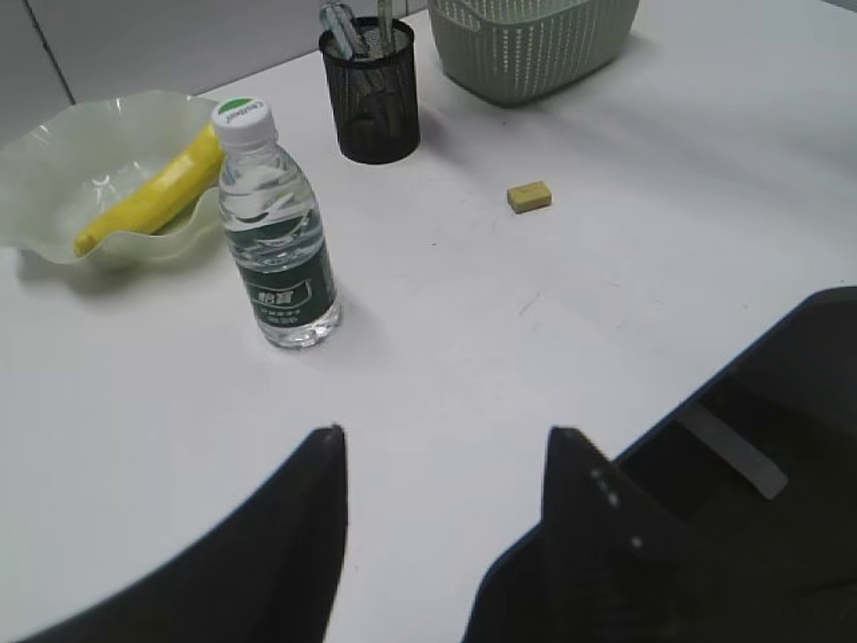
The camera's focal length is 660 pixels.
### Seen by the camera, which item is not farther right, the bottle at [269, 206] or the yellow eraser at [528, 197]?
the bottle

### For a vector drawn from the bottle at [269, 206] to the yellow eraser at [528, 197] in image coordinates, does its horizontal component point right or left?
right

